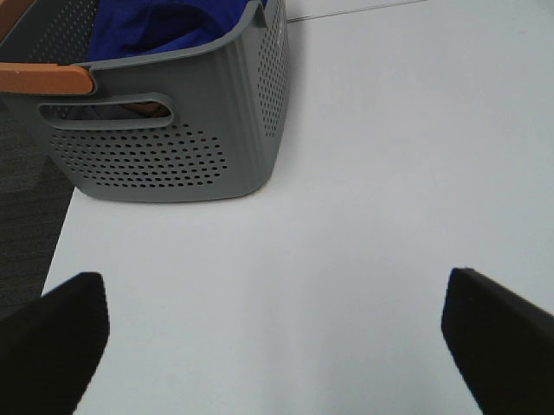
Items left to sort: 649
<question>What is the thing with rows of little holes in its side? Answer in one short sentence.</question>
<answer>It is a grey plastic basket.</answer>
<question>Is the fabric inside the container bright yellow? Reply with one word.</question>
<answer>No</answer>
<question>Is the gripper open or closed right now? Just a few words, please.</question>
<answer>It is open.</answer>
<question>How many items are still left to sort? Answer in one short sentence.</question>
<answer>There are 649 items left to sort.</answer>
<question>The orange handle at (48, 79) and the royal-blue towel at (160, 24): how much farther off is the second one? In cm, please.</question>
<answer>Roughly 19.3 centimetres.</answer>
